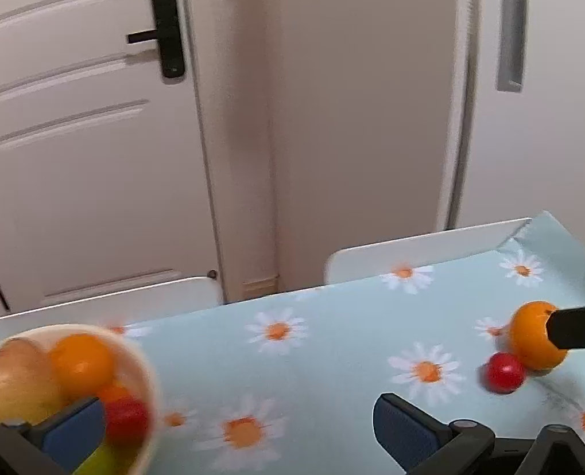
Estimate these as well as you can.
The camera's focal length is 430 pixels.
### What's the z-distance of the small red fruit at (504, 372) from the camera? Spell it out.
twenty-nine centimetres

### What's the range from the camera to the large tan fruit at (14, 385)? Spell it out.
twenty centimetres

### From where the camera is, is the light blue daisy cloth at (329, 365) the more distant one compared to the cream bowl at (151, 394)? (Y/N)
Y

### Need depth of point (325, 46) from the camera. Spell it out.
seventy-one centimetres

